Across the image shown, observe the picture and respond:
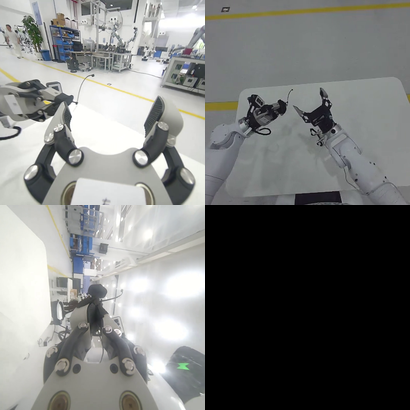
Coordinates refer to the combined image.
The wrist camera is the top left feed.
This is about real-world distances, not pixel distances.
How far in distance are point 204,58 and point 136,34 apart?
270.0 cm

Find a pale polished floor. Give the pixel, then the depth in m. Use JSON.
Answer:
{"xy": [124, 108], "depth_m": 1.707}

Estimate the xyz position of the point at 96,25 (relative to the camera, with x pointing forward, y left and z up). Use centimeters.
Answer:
(341.7, 24.7, 325.8)

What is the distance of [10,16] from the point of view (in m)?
4.35

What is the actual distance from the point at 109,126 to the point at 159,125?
429mm

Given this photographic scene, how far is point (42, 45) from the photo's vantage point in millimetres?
4392

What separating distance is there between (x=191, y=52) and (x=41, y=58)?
6206 millimetres

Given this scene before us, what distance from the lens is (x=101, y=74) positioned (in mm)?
3394

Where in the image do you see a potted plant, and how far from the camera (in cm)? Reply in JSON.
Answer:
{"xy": [32, 29], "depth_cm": 387.4}

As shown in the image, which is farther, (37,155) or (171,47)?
(171,47)

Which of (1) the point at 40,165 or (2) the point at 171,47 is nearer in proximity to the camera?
(1) the point at 40,165

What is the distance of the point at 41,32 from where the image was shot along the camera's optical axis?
13.291ft

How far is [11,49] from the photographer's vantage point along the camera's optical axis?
198.52 inches

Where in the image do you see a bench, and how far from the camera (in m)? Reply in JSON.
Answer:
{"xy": [202, 59], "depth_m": 1.927}

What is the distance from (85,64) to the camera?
405.7 cm

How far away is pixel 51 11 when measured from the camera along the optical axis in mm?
3687

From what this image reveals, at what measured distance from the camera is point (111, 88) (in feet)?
7.96

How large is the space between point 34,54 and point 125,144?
21.266 feet

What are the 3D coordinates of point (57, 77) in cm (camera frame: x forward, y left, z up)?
(288.9, 144.2, 83.9)
